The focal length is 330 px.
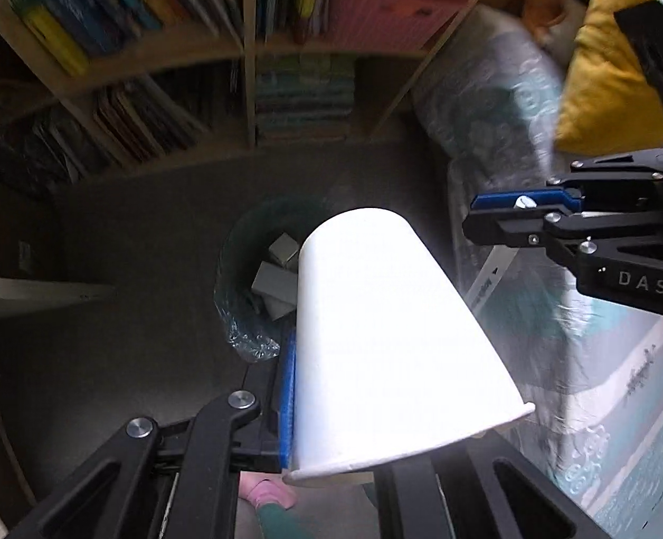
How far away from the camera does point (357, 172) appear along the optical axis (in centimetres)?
79.3

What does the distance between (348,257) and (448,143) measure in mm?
580

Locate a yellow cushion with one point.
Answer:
[612, 64]

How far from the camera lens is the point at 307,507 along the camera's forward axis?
68.1cm

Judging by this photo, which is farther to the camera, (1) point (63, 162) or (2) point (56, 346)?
(2) point (56, 346)

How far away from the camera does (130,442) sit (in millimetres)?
59

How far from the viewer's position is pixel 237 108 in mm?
716

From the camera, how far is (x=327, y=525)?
27.01 inches

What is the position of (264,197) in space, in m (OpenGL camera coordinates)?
(-0.155, 0.168, -0.735)

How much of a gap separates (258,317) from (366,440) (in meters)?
0.574

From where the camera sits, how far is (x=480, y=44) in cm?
40.2

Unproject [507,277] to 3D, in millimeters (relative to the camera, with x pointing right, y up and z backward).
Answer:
(312, -15, -517)

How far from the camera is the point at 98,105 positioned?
1.285 feet

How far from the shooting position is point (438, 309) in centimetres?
9.1

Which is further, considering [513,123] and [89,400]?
[89,400]

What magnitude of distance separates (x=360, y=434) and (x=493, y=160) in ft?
1.786

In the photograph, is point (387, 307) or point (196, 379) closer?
point (387, 307)

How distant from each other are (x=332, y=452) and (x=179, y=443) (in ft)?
0.132
